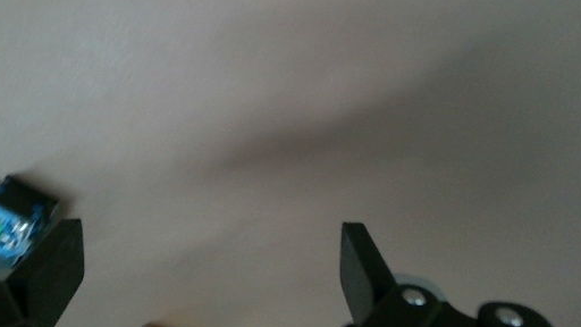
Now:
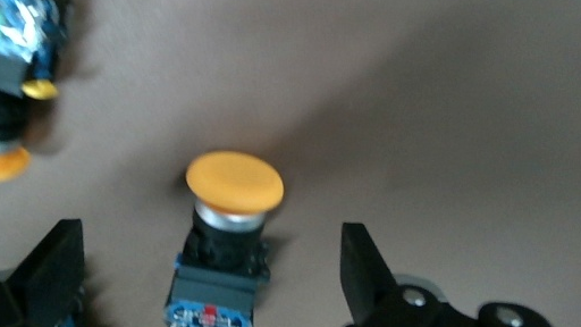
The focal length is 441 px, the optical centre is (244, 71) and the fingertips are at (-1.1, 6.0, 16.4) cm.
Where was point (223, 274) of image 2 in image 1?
out of view
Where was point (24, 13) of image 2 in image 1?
[16, 229]
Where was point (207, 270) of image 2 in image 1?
out of view
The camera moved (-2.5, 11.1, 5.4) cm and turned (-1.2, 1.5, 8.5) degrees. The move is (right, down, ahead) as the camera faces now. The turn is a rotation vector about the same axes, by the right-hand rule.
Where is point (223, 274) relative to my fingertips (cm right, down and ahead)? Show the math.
Same point in image 1: out of view, so can't triangulate
Depth ~ 17.5 cm
Right of the camera = (x - centre x) * depth / focal length = (223 - 244) * 17.5 / 441 = -0.8 cm
Down from the camera = (y - centre y) * depth / focal length = (274 - 71) * 17.5 / 441 = 8.1 cm
From the fingertips = (right, down, depth) - fingertips = (-0.8, 8.1, 17.5) - (-1.1, 6.0, 16.4) = (0.3, 2.1, 1.1) cm
If I closed now, would that point be between the fingertips? no
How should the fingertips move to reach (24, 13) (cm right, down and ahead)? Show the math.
Same point in image 1: (16, 229)
Lens distortion: small
Corrected for the turn = (16, 229) rotated by (1.2, -1.5, -8.5) degrees = (29, 254)
Disparity in y = 254 - 13 = 241 px
Pixels from centre = 254 - 71 = 183 px
Depth = (focal length * move down - pixels from centre * move ahead) / disparity = (441 * 11.1 - 183 * 5.4) / 241 = (4895.1 - 988.2) / 241 = 3906.9 / 241 = 16.2 cm
Right of the camera = (x - centre x) * depth / focal length = (24 - 244) * 16.2 / 441 = -8.1 cm
Down from the camera = (y - centre y) * depth / focal length = (13 - 71) * 16.2 / 441 = -2.1 cm
From the fingertips = (right, down, depth) - fingertips = (-8.1, -2.1, 16.2) - (-1.1, 6.0, 16.4) = (-7.0, -8.1, -0.2) cm
If I closed now, would that point be between the fingertips? no
